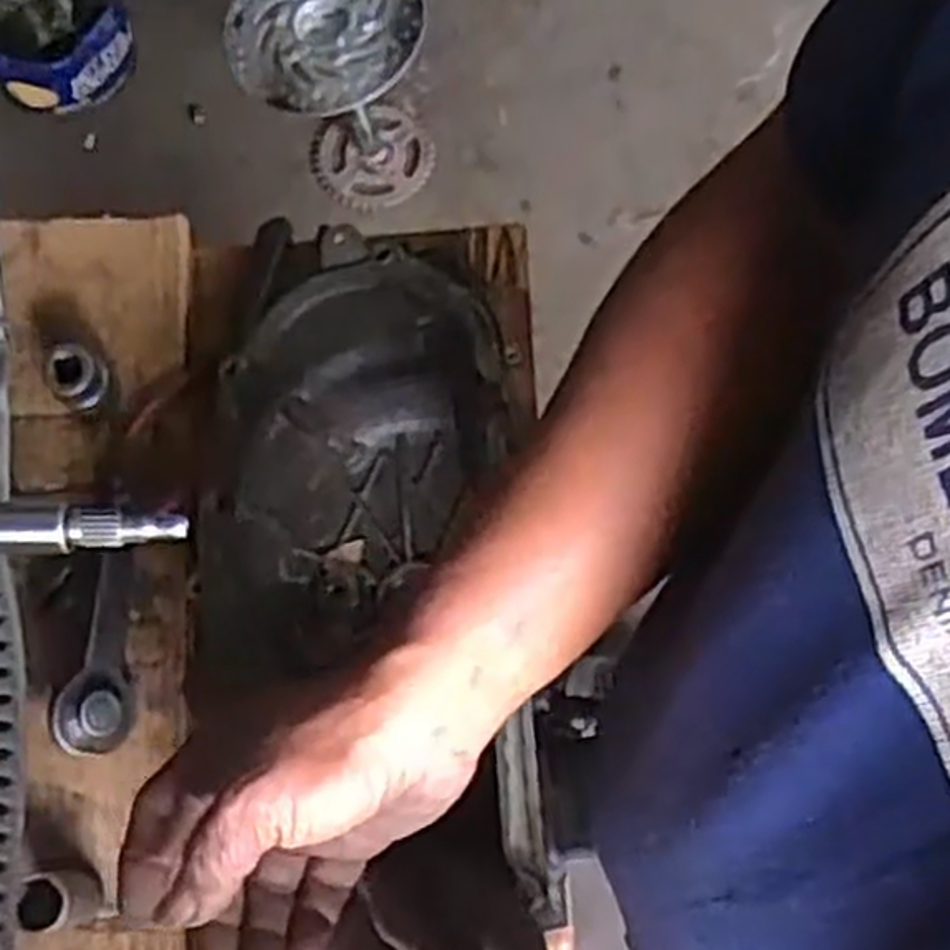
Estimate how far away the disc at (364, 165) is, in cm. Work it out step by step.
Opposite edges: (308, 158), (435, 158)
Actual size ≈ 15.6 cm
Size in the image = 435 - 308 = 127 px
Focal length ≈ 1200 px
Depth = focal length × actual size / size in the image = 1200 × 15.6 / 127 = 147.4 cm
